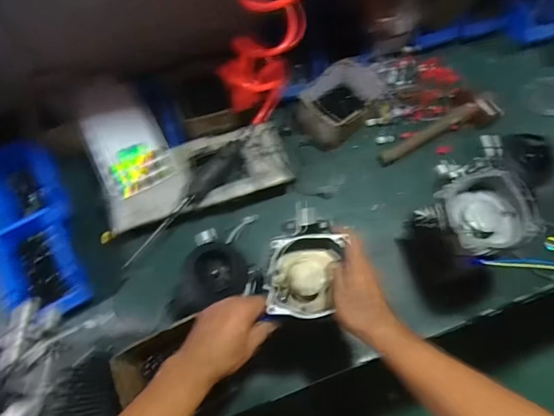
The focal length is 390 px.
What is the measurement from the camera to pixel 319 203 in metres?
0.810

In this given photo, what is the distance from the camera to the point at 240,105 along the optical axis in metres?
0.753

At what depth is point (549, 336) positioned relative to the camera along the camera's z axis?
113.9 cm

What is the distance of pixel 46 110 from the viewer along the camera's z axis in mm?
806

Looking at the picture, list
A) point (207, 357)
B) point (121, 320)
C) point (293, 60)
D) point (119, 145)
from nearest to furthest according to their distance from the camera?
point (207, 357)
point (121, 320)
point (119, 145)
point (293, 60)

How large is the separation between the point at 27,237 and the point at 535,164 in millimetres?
942

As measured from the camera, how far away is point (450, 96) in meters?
0.881

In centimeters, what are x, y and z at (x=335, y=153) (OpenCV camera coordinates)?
(12.5, -11.6, 84.0)

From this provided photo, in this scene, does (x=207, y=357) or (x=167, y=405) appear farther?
(x=207, y=357)

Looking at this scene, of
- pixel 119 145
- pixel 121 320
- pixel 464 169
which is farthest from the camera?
pixel 119 145

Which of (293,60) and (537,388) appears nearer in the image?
(293,60)

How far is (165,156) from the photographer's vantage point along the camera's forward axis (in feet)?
2.557

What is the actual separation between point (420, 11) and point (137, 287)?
79.7cm

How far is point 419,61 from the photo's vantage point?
3.031ft

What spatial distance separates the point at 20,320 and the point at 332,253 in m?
0.425

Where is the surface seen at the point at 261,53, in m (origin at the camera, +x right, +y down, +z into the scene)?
(-0.028, -0.275, 0.705)

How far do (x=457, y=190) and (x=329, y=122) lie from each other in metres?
0.305

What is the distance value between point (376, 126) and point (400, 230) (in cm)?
24.0

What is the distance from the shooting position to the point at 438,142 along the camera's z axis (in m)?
0.851

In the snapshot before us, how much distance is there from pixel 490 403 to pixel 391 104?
2.140 ft

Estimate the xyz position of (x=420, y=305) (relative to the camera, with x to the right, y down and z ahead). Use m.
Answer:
(0.265, 0.179, 0.728)

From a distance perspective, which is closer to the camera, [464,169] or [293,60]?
[464,169]

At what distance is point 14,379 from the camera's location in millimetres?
477
